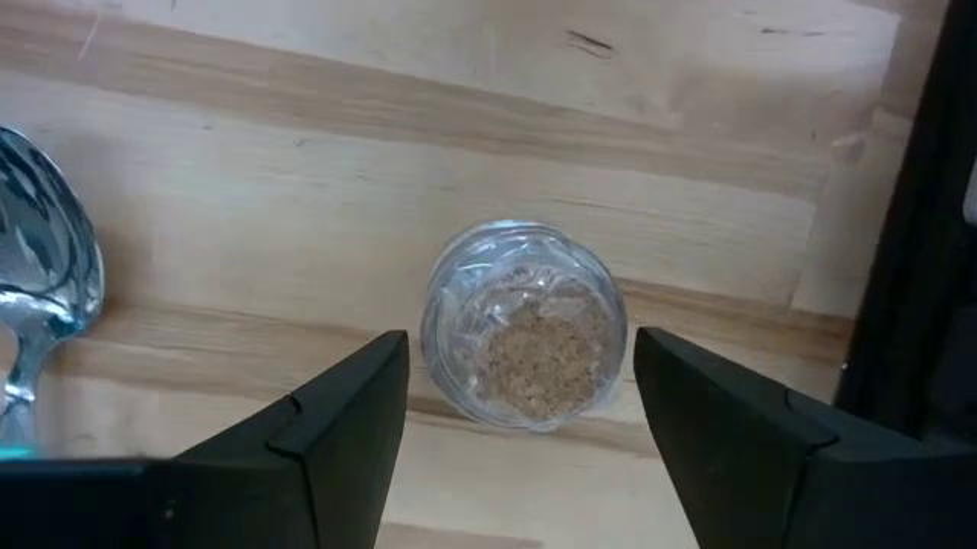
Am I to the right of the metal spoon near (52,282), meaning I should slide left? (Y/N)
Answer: Y
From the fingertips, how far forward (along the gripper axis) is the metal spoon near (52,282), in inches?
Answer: 0.8
